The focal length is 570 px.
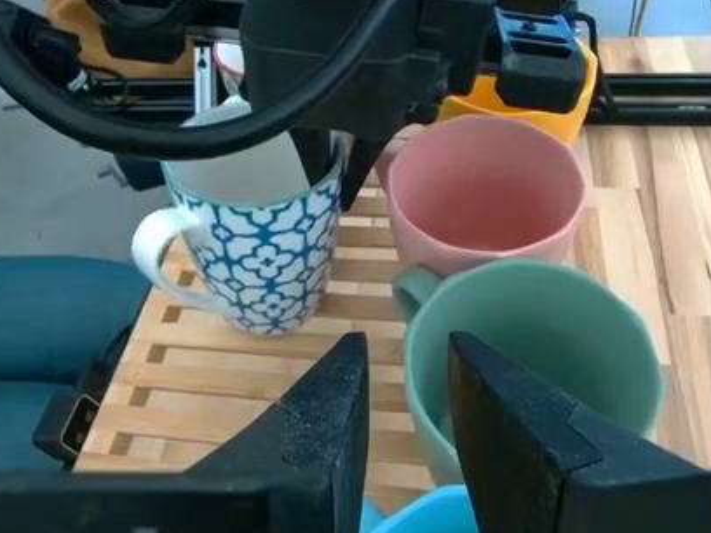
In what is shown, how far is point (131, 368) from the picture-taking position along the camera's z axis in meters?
0.327

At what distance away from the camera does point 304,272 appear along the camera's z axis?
11.12 inches

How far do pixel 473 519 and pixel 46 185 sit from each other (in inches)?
80.66

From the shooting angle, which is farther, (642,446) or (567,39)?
(567,39)

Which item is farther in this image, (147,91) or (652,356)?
(147,91)

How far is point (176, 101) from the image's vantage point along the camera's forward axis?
0.731 metres

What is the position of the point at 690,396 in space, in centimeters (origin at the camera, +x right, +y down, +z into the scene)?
(27.0, 10.4, 44.7)

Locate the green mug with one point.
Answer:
(539, 357)

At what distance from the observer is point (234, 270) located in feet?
0.878

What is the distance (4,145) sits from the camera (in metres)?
2.052

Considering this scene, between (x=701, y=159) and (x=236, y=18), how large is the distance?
22.39 inches

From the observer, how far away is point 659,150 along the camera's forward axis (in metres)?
0.612

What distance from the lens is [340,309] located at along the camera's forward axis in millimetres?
336

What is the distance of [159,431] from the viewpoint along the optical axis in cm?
30.1

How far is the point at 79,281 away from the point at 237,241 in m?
0.551

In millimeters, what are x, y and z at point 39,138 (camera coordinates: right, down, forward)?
(-1164, -471, 2052)

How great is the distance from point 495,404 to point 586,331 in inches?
6.34

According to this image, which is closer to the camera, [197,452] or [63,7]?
[197,452]
